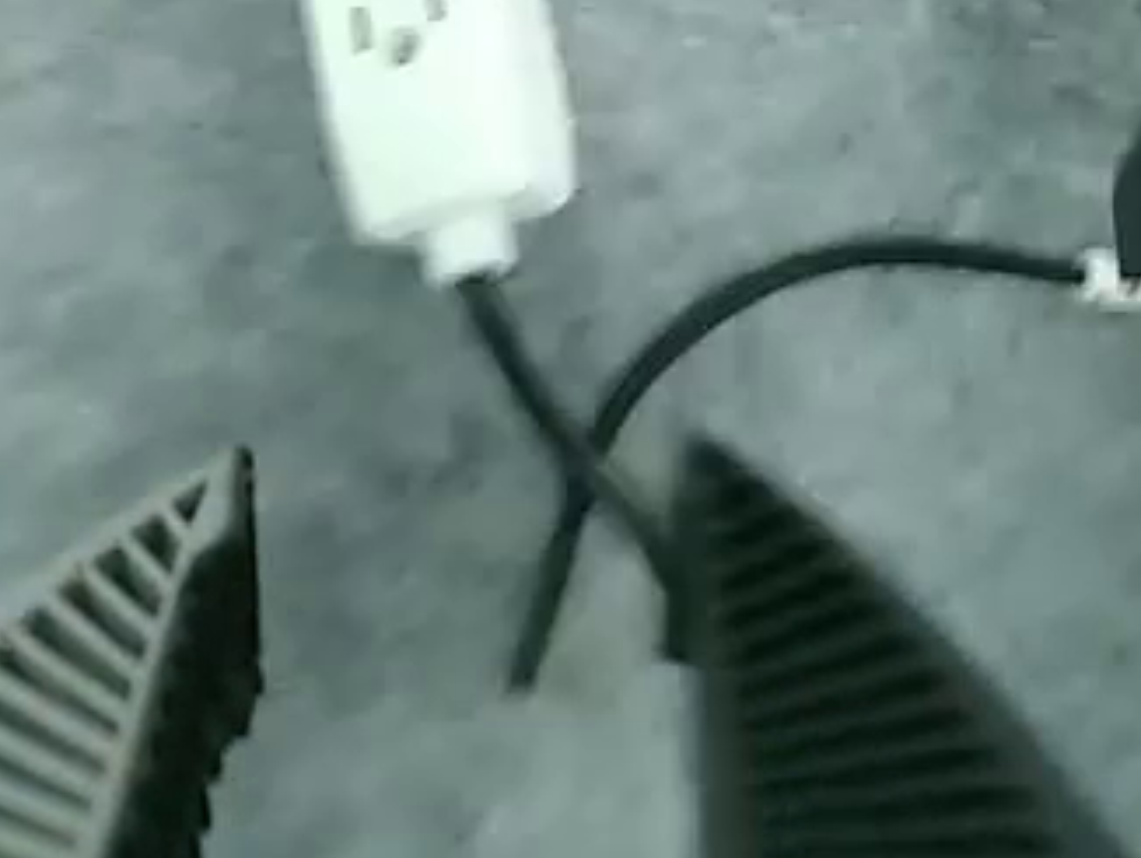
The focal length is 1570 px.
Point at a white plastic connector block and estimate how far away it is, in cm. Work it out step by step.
Location: (446, 113)
Edge pixels: (320, 95), (553, 48)
Size in the image = sqrt((553 - 320)^2 + (95 - 48)^2) = 238 px
Actual size: about 3.3 cm
Distance from the camera = focal length * actual size / size in the image = 1570 * 3.3 / 238 = 21.8 cm
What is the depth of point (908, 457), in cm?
23.4
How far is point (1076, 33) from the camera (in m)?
0.269
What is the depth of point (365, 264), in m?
0.225
